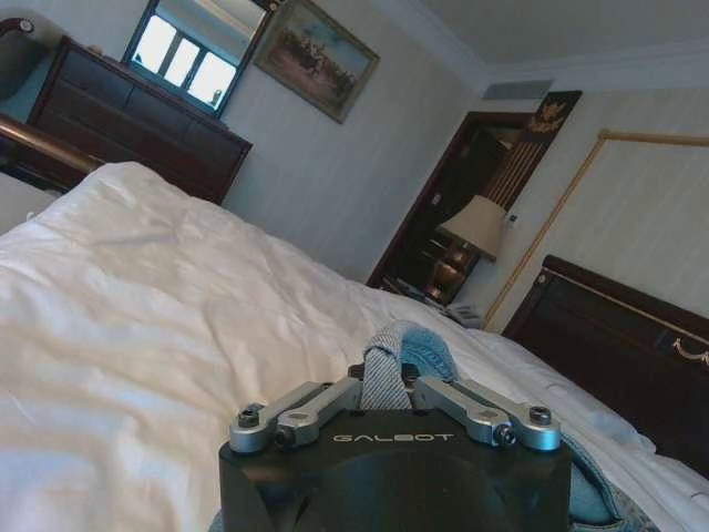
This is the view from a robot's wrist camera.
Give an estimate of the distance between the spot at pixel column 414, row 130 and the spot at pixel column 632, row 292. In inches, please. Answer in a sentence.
In the real scene, the spot at pixel column 414, row 130 and the spot at pixel column 632, row 292 are separated by 95.4 inches, point to point.
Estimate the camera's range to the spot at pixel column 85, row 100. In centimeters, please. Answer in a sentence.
The spot at pixel column 85, row 100 is at a depth of 258.2 centimeters.
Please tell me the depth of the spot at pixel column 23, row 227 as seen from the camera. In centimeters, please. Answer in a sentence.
Along the camera's viewing axis, the spot at pixel column 23, row 227 is 64.5 centimeters out.
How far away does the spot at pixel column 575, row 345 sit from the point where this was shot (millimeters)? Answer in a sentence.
In this image, the depth of the spot at pixel column 575, row 345 is roughly 2191 millimeters.
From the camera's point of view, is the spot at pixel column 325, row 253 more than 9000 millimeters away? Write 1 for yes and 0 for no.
0
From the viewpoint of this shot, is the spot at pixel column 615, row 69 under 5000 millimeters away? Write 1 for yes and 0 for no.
1
